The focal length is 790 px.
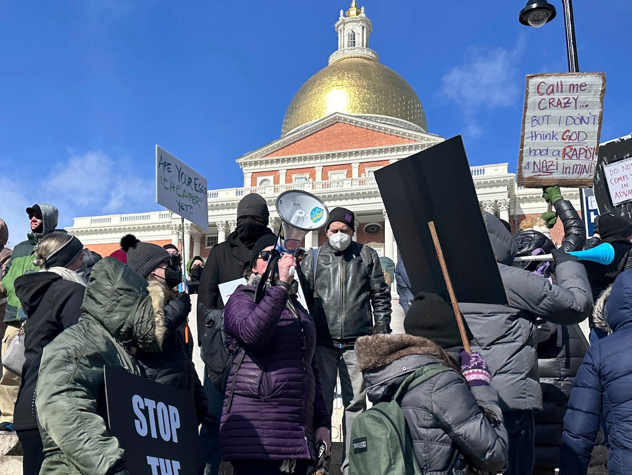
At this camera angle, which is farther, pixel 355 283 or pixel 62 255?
pixel 355 283

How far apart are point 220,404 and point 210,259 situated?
112 cm

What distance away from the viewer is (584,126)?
7802 mm

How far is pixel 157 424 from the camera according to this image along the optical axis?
296 centimetres

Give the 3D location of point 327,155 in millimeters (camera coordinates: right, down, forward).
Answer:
(735, -5953, 58055)

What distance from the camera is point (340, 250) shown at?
5.81m

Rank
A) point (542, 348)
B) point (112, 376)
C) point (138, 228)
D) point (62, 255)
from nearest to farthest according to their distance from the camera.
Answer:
point (112, 376) → point (62, 255) → point (542, 348) → point (138, 228)

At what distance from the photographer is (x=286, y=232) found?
862 cm

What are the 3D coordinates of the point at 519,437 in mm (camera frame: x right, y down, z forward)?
(1006, 997, 3979)

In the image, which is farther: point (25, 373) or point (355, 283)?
point (355, 283)

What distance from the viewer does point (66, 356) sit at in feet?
9.17

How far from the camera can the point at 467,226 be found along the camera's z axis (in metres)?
4.18

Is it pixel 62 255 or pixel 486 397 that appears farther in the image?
pixel 62 255

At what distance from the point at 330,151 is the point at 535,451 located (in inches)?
2154

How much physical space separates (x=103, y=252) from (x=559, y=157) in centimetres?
4397

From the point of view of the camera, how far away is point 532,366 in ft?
13.4

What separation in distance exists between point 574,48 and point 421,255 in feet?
20.3

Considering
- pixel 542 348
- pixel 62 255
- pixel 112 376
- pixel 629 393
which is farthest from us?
pixel 542 348

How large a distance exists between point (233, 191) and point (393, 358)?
50375mm

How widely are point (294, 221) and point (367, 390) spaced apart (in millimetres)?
3729

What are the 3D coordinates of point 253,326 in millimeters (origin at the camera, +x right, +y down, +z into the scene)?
(-313, 445, 3904)

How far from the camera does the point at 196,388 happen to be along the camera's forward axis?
367 centimetres

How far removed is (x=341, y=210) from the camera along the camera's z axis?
586 centimetres
